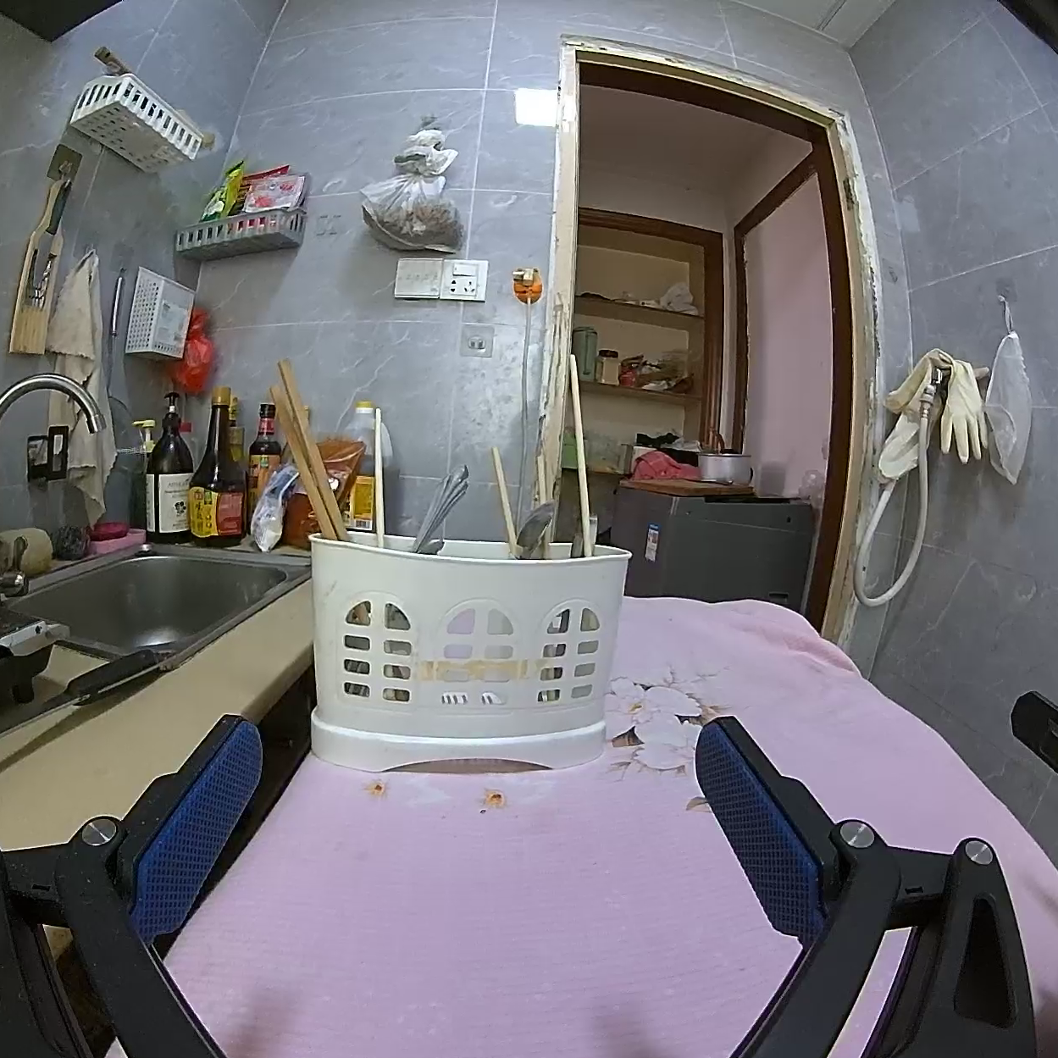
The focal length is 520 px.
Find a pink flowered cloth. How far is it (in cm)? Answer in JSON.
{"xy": [472, 916], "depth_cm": 17.8}
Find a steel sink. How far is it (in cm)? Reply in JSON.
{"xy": [150, 594], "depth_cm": 70.8}
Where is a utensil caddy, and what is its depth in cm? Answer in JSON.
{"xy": [469, 653], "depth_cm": 27.1}
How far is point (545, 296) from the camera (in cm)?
86.5
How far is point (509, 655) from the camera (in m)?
0.27
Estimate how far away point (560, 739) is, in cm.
29.3
